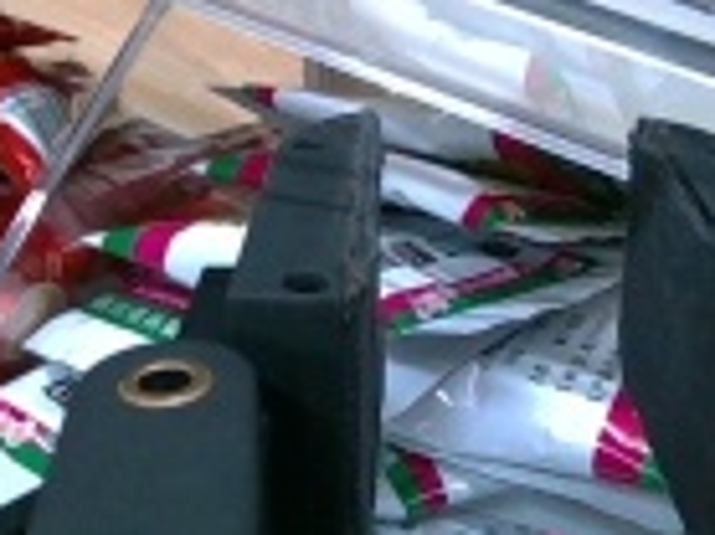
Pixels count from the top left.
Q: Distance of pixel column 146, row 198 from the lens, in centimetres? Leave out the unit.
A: 20.0
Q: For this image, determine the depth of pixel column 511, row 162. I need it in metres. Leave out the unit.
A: 0.185
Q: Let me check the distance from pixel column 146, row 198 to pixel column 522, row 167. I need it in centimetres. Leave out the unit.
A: 6.7
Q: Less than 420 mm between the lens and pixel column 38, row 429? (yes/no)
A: yes
